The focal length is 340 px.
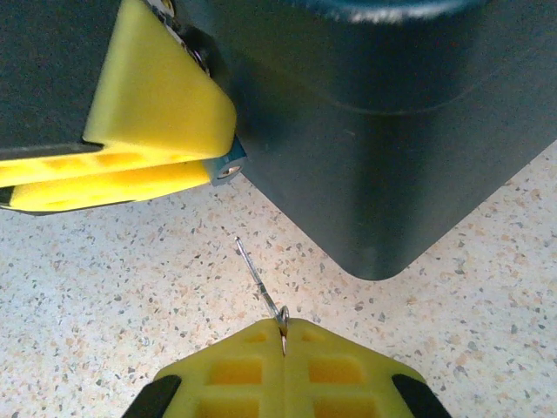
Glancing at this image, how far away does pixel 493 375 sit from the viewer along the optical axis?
119 millimetres

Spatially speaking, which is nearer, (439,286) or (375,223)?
(375,223)

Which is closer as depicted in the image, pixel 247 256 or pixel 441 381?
pixel 441 381

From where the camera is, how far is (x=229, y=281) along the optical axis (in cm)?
16.4

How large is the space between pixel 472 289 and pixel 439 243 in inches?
0.86

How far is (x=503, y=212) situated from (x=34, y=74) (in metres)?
0.162

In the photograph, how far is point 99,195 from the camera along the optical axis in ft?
0.364

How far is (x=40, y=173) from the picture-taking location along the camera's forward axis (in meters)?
0.077

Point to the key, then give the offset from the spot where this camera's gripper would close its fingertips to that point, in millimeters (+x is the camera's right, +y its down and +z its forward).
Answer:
[258, 277], offset (-12, -4, 66)

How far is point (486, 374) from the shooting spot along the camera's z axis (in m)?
0.120

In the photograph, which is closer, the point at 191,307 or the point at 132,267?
the point at 191,307

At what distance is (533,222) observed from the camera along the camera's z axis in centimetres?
13.6

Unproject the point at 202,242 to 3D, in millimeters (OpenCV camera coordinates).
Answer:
(-40, 16, 178)

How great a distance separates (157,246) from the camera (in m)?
0.185

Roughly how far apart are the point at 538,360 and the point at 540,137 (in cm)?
8.0

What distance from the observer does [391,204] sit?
0.270 feet

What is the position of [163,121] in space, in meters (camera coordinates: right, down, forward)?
(-0.027, -0.021, 0.078)

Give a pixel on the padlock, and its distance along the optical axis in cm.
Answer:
(231,169), 10.5 cm
